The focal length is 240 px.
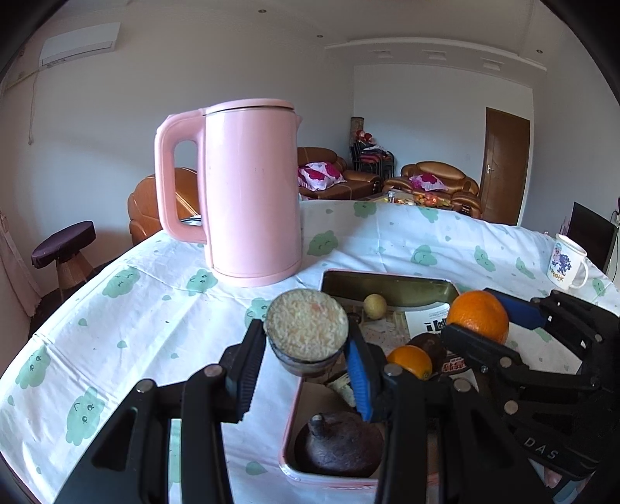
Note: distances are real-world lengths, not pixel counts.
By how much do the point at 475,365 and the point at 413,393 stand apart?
6.3cm

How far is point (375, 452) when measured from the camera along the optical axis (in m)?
0.090

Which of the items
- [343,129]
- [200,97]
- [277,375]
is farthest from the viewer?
[343,129]

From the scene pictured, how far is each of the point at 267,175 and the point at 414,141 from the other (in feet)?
14.420

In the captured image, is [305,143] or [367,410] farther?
[305,143]

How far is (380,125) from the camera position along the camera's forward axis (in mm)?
3758

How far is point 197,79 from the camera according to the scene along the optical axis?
1707mm

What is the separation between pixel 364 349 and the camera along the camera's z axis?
0.089 meters

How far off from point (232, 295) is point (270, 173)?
153mm

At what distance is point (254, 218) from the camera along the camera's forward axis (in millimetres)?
269

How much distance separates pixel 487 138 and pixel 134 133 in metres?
4.902

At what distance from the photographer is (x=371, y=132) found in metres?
3.926

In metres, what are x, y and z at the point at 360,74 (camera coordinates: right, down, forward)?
(1.139, -3.789, 3.482)

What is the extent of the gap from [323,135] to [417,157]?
68.50 inches

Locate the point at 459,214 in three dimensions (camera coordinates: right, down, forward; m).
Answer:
(0.322, -0.105, 0.405)

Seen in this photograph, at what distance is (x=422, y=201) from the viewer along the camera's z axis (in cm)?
189.6

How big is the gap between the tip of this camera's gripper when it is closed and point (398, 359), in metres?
0.081

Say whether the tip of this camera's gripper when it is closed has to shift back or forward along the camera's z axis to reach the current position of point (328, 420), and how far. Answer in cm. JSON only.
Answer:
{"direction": "back", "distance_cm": 2.4}

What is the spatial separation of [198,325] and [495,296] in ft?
0.881

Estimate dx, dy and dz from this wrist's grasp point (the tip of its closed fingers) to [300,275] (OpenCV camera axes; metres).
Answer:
(-0.004, -0.020, 0.191)

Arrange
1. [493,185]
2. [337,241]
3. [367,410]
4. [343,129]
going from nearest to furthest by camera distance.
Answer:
[367,410]
[337,241]
[493,185]
[343,129]

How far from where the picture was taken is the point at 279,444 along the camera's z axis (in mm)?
129

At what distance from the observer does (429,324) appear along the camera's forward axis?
0.740ft

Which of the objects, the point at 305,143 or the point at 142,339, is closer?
the point at 142,339

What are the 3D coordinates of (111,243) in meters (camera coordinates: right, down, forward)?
(-1.769, -0.202, 1.650)

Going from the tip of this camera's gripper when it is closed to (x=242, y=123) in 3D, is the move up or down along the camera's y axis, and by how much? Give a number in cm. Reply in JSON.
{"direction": "up", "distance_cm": 18.5}
